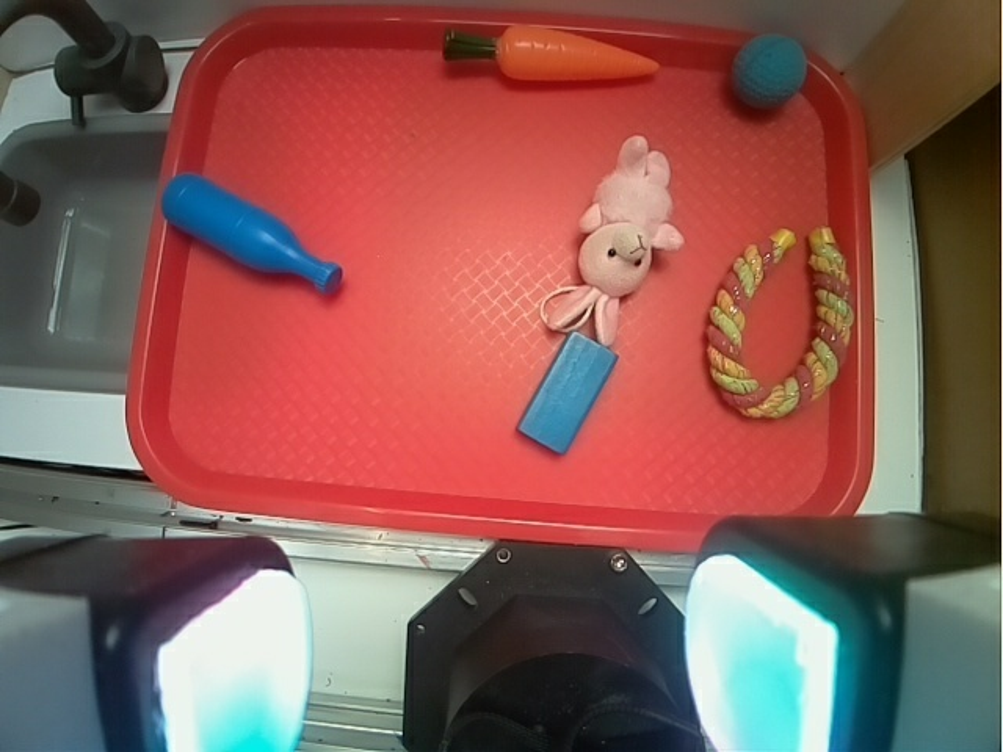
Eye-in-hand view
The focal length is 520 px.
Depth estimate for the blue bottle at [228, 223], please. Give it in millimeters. approximately 310 mm
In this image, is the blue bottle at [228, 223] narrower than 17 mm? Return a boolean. false
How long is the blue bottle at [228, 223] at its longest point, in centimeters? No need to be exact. approximately 12 cm
